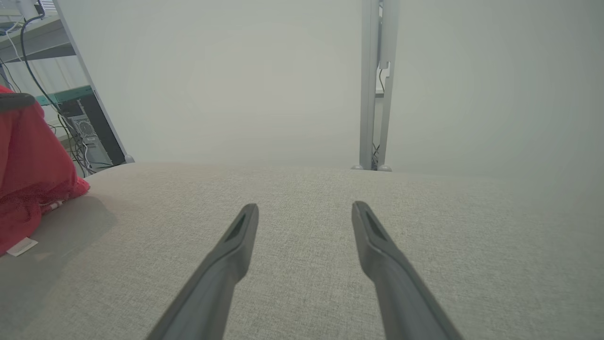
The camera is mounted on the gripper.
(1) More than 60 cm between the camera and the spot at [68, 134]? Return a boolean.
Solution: true
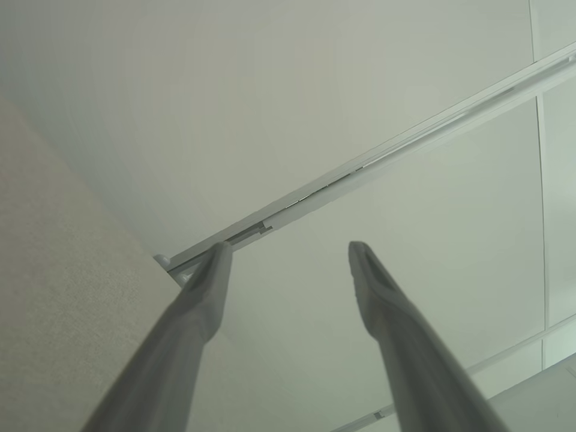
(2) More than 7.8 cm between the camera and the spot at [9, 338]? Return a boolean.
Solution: true
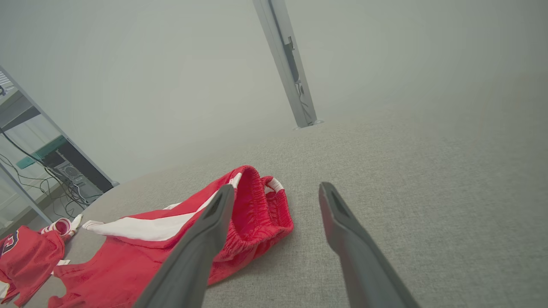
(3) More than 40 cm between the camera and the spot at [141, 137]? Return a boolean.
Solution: true
